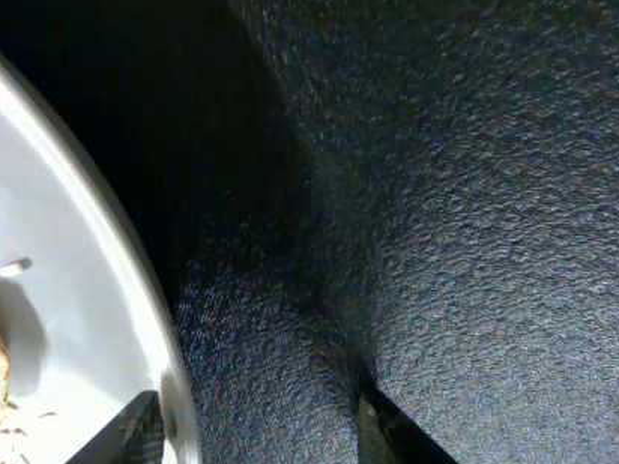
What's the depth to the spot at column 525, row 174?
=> around 8.2 cm
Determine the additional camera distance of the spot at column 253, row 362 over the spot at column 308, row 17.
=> around 2.0 cm
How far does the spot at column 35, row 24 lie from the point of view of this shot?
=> around 7.5 cm
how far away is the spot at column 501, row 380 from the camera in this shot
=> around 9.5 cm
